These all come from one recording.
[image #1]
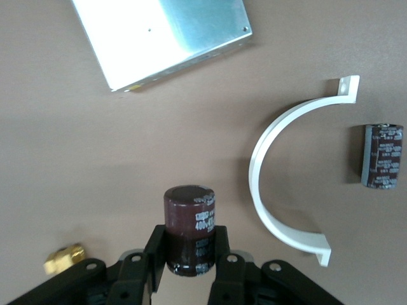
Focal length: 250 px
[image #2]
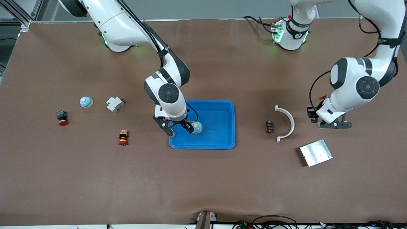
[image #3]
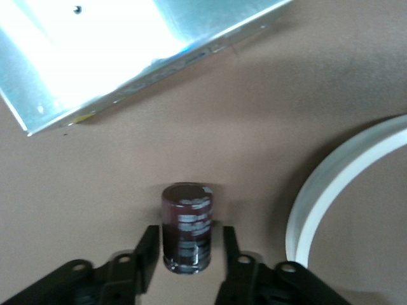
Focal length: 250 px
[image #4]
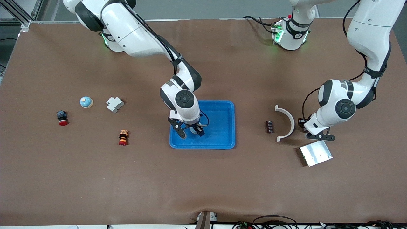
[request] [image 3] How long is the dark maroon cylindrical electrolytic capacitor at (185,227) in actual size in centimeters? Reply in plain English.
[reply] Based on the photo, the length of the dark maroon cylindrical electrolytic capacitor at (185,227) is estimated at 5.2 cm.
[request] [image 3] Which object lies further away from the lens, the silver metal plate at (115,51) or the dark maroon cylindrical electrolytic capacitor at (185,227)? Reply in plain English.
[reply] Of the silver metal plate at (115,51) and the dark maroon cylindrical electrolytic capacitor at (185,227), the camera is farther from the dark maroon cylindrical electrolytic capacitor.
